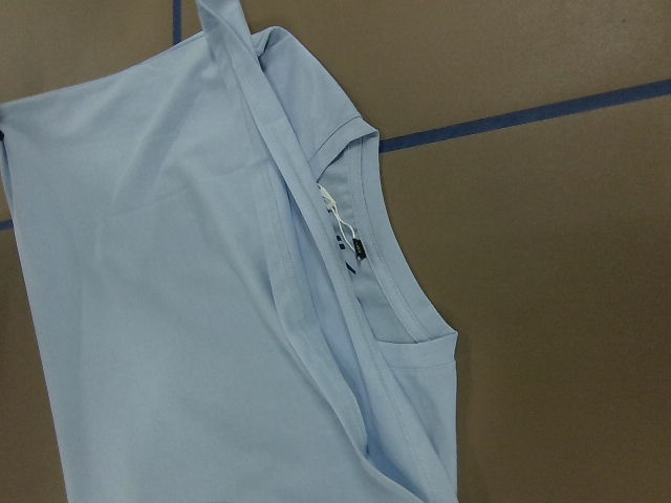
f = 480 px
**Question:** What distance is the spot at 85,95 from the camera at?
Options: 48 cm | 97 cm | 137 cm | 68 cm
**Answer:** 48 cm

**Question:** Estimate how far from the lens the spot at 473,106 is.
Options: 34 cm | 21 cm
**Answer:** 34 cm

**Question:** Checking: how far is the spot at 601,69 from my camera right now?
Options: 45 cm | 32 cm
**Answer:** 32 cm

